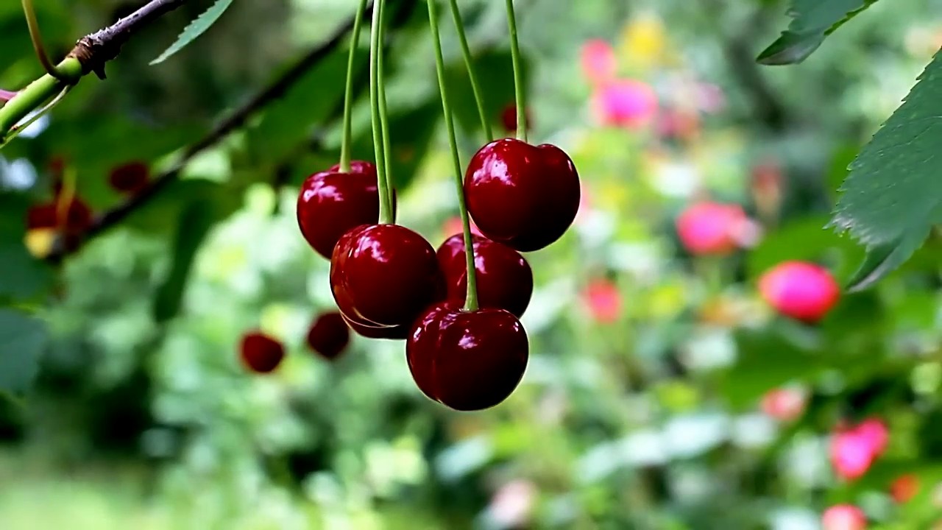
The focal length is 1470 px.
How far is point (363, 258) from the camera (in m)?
0.26
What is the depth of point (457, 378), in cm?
26.5
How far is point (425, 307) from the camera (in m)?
0.27
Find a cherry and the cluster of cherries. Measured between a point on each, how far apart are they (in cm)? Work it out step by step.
Cherry: at (467, 355), depth: about 26.4 cm
Cluster of cherries: at (438, 280), depth: about 27.2 cm
Gap across the image: about 1.5 cm
Depth gap = 27.2 - 26.4 = 0.8 cm
Total distance = sqrt(gap across the image^2 + depth gap^2) = sqrt(1.5^2 + 0.8^2) = 1.7 cm
